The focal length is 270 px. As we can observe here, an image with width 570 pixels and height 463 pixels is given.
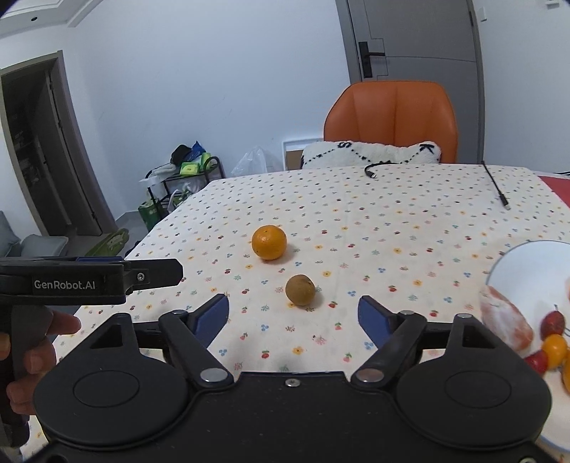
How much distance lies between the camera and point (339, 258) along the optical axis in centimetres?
27.5

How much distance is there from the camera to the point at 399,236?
0.287 metres

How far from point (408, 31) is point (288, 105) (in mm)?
917

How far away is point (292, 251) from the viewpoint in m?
0.300

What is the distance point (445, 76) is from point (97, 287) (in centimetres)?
180.4

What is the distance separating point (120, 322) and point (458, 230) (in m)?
0.327

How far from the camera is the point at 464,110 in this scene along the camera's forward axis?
1289 mm

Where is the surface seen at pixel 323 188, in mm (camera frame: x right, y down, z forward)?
(50, -77, 435)

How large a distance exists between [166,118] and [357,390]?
219.4 cm

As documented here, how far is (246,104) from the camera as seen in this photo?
161.4 centimetres

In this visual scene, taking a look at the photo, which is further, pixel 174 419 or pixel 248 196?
pixel 248 196

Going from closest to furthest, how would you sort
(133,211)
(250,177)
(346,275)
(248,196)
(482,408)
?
(482,408)
(346,275)
(248,196)
(250,177)
(133,211)

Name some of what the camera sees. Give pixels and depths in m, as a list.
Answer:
- plate (513, 263): 0.168 m
- table (392, 221): 0.317 m
- kiwi (300, 289): 0.222 m

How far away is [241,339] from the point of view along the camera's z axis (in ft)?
0.685

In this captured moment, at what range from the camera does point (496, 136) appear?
1.159 metres

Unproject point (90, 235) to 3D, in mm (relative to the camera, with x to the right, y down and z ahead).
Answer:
(-2365, 13, 2447)

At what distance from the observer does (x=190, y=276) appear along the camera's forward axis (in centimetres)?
29.3

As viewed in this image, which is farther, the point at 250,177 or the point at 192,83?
the point at 192,83
